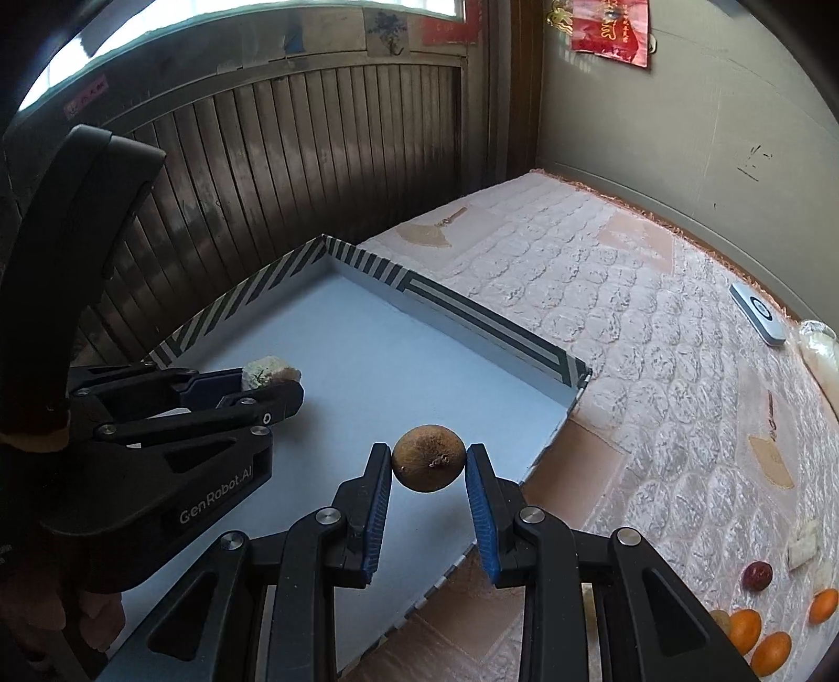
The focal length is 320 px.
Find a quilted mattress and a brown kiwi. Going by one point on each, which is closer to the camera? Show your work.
Quilted mattress: at (603, 294), depth ≈ 24.0 cm
Brown kiwi: at (429, 458), depth ≈ 10.9 cm
Depths: 10.9 < 24.0
Closer: brown kiwi
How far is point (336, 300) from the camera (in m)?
0.237
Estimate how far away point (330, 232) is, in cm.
39.2
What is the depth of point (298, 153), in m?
0.289
